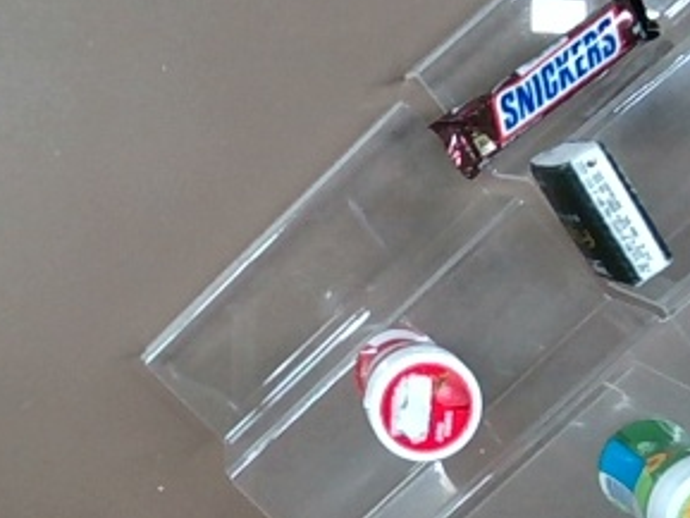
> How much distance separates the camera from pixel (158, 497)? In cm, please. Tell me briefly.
In this image, the depth of pixel (158, 497) is roughly 59.6 cm.
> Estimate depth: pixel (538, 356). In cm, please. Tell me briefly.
In camera coordinates, pixel (538, 356) has a depth of 61.5 cm.
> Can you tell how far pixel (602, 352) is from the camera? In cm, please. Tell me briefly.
From where the picture was taken, pixel (602, 352) is about 60.5 cm away.
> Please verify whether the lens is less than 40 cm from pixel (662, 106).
Nope
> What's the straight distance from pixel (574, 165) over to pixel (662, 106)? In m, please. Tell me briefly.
The distance of pixel (574, 165) from pixel (662, 106) is about 0.198 m.
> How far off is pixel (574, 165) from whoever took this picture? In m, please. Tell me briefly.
The depth of pixel (574, 165) is 0.436 m.
